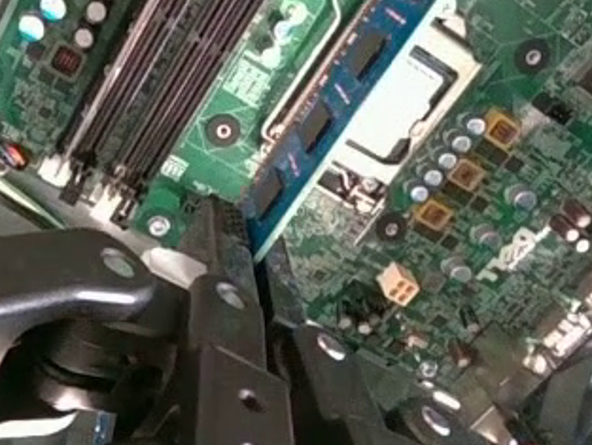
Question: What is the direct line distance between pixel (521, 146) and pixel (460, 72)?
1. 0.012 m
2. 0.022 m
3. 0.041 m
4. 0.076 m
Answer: 3

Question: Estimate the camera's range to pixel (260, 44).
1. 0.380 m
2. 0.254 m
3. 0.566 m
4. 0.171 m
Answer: 2

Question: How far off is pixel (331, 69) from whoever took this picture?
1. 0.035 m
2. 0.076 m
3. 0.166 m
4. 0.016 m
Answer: 3

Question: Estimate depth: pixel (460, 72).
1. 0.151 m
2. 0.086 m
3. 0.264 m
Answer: 3

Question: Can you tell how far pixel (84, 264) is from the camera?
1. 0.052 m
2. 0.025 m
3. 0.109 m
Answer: 3

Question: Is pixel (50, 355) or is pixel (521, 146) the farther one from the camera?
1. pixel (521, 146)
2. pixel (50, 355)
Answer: 1

